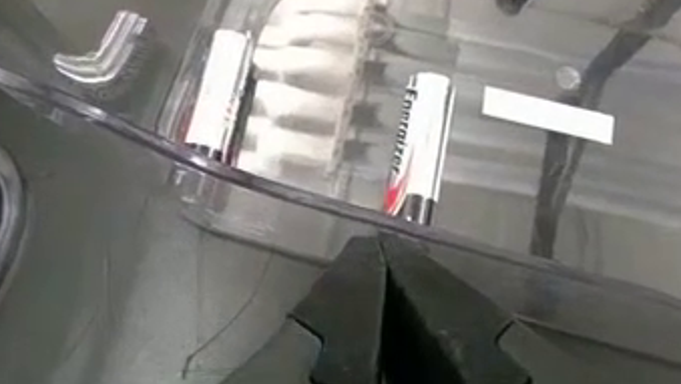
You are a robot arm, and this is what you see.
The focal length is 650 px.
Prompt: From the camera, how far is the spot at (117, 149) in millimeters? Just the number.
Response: 201

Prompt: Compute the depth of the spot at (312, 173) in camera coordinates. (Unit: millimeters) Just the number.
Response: 202

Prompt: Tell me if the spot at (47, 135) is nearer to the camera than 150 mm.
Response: no

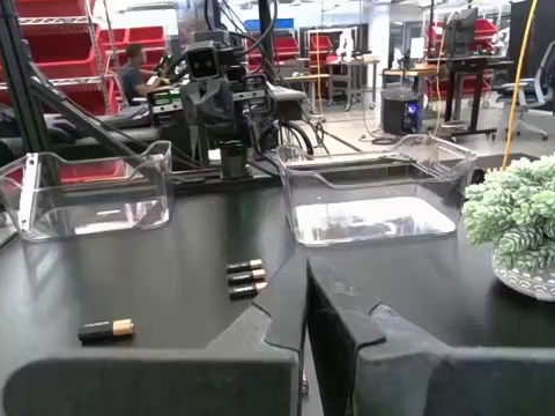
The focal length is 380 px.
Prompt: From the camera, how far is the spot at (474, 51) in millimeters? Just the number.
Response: 4678

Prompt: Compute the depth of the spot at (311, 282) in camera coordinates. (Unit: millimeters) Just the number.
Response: 88

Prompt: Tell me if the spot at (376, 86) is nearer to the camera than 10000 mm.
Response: yes

